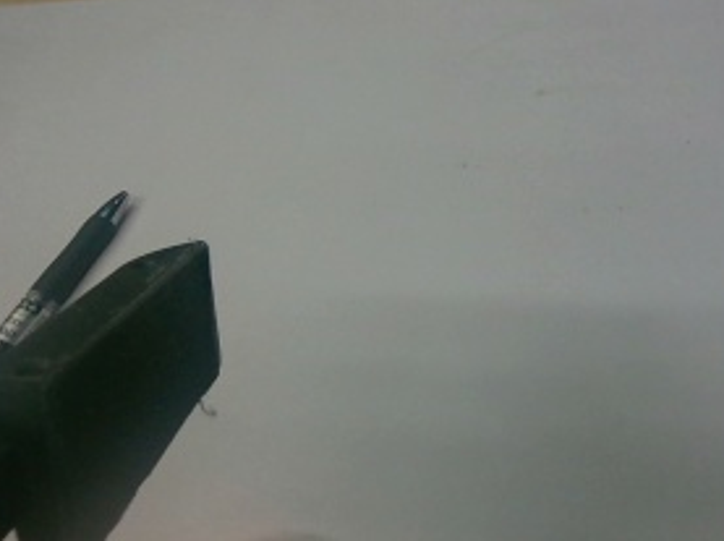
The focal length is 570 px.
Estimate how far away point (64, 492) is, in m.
0.059
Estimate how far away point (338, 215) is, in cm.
22.5
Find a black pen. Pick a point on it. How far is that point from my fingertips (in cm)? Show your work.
Where the fingertips would meet: at (472, 259), depth ≈ 11.2 cm
Black pen: at (61, 278), depth ≈ 22.2 cm
Ahead = object depth - fingertip depth = 22.2 - 11.2 = 11.0 cm
Right of the fingertips ≈ -15.3 cm
Down from the fingertips ≈ 1.4 cm
Straight-line distance = √(ahead² + right² + down²) = √(11.0² + (-15.3)² + 1.4²) = 18.9 cm
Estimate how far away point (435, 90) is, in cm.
26.2
